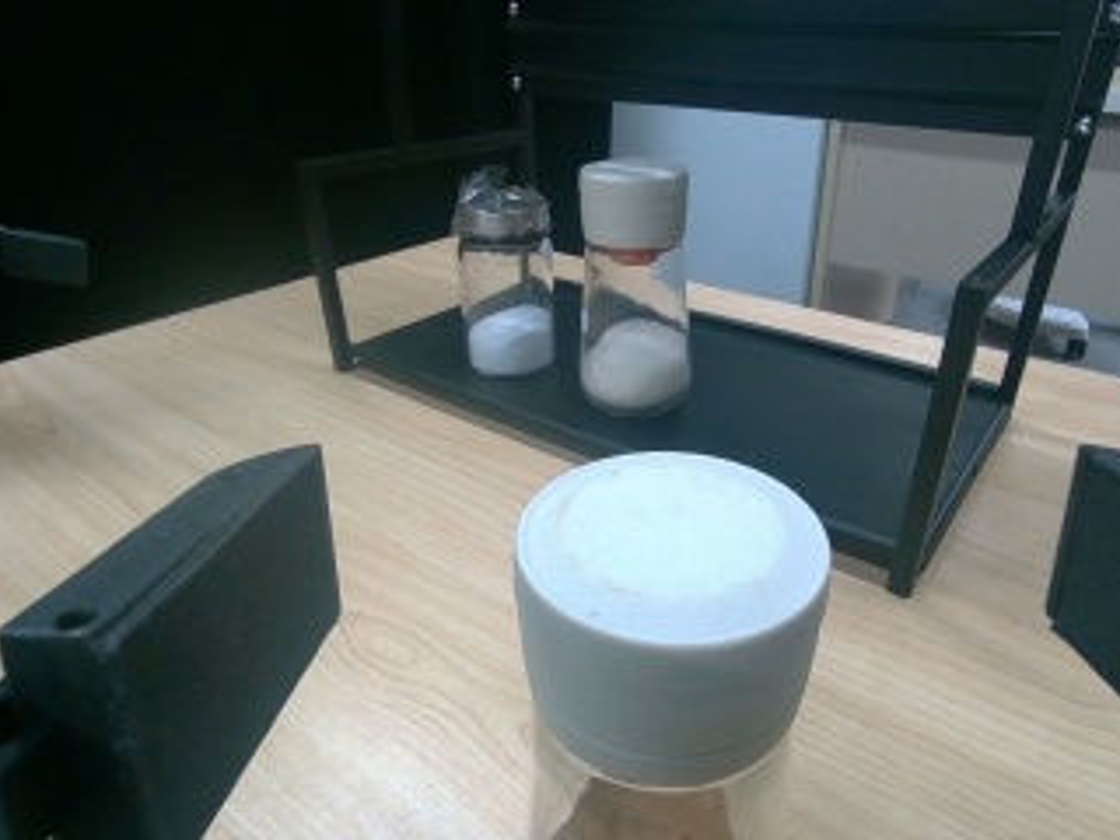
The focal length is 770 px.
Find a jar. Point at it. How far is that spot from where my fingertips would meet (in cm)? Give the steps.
Where the fingertips would meet: pixel (686, 465), depth ≈ 11.2 cm
Jar: pixel (673, 614), depth ≈ 11.8 cm
Ahead = object depth - fingertip depth = 11.8 - 11.2 = 0.6 cm
Right of the fingertips ≈ -0.1 cm
Down from the fingertips ≈ 2.4 cm
Total distance = √(ahead² + right² + down²) = √(0.6² + (-0.1)² + 2.4²) = 2.5 cm
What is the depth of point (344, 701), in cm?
29.3
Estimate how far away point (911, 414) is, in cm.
49.4
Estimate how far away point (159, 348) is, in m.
0.64
